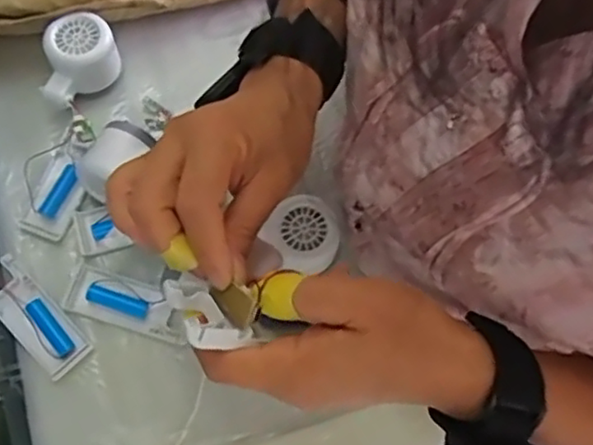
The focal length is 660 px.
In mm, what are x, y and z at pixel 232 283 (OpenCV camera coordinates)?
(-30, 29, 310)

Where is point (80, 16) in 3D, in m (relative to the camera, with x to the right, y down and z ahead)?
(-0.185, -0.176, 0.547)

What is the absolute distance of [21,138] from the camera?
0.59m

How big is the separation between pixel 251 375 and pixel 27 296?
0.29m

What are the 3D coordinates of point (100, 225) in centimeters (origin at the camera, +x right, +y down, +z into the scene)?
(-16.3, 0.2, 53.8)

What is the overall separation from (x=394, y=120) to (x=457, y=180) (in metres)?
0.05

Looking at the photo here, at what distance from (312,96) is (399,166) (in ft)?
0.20

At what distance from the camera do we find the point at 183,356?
0.53m

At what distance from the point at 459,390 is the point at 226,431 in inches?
9.92

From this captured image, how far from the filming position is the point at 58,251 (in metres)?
0.54

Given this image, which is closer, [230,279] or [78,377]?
[230,279]

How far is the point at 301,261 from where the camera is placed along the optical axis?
1.667ft

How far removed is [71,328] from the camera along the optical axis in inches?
20.32

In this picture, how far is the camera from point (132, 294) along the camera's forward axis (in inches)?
20.82

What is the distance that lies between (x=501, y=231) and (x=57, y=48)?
0.41 m

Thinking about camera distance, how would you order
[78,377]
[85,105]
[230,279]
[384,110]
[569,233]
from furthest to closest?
1. [85,105]
2. [78,377]
3. [384,110]
4. [230,279]
5. [569,233]

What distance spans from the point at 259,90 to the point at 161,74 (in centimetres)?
27.1

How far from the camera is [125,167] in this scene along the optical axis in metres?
0.35

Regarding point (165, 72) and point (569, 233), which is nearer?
point (569, 233)

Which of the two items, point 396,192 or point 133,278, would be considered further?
point 133,278

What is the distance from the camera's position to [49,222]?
54.3cm

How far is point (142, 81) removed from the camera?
585 mm

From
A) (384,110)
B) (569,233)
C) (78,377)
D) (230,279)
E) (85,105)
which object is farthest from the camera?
(85,105)
